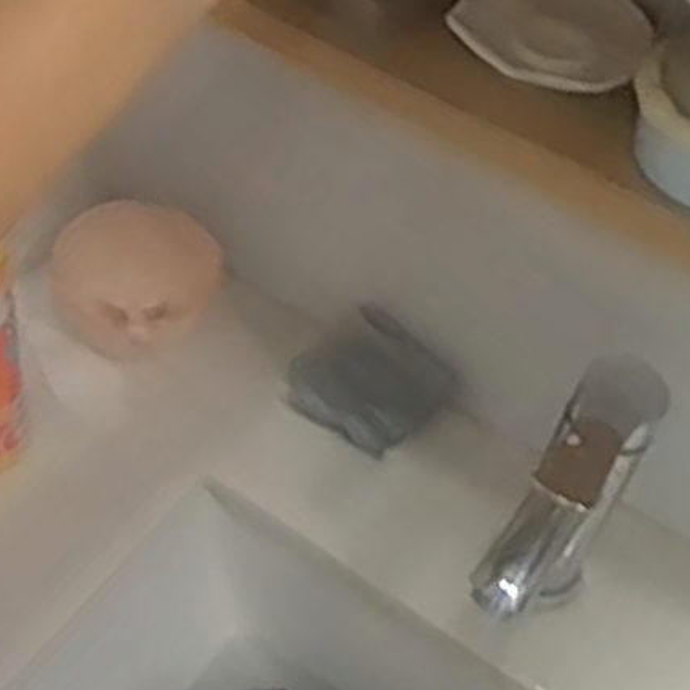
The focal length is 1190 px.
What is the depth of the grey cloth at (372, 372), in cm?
77.8
